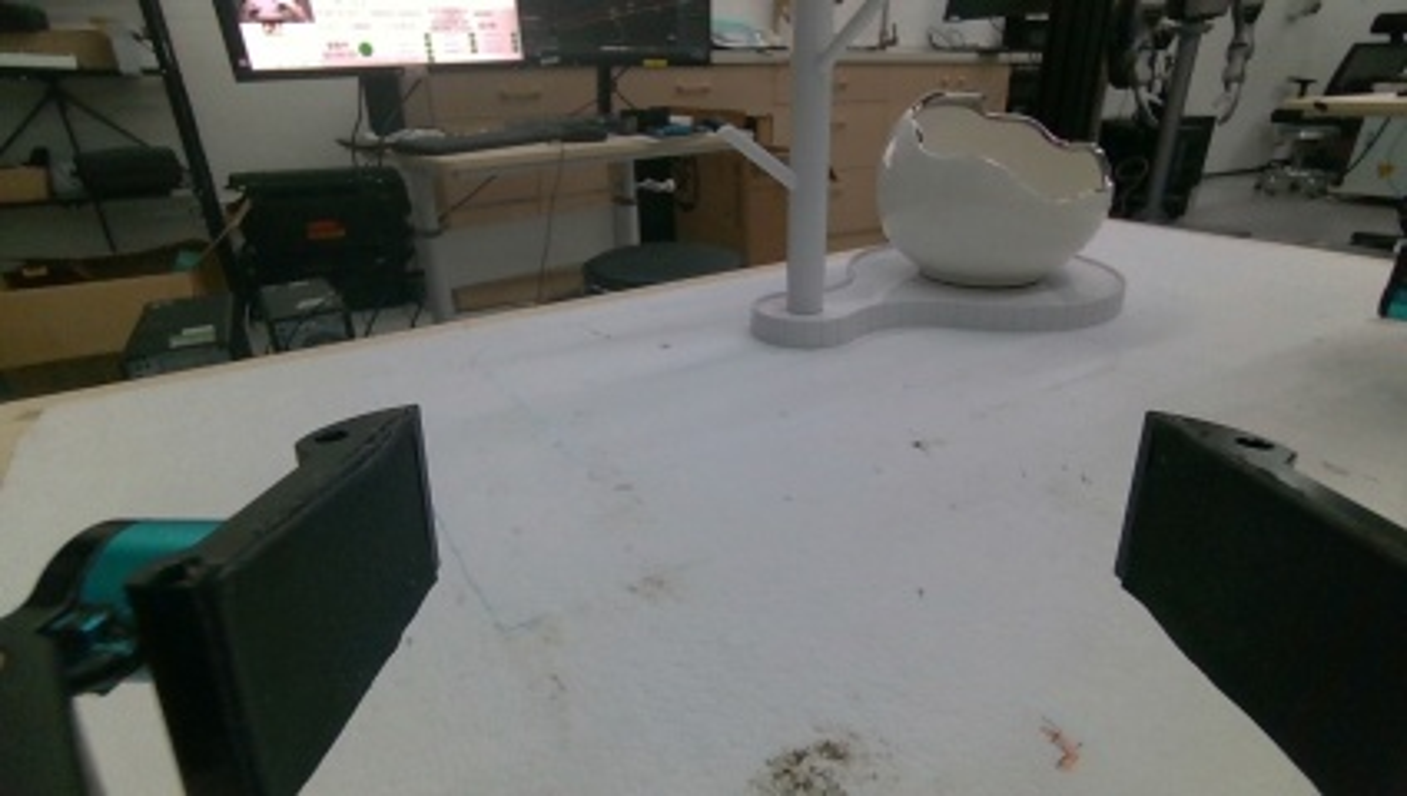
> the egg-shaped white bowl located at (993, 190), width
A) 4.8in B) 2.8in
A
> What distance separates the egg-shaped white bowl located at (993, 190) from the camera?
A) 22.2in B) 15.2in
B
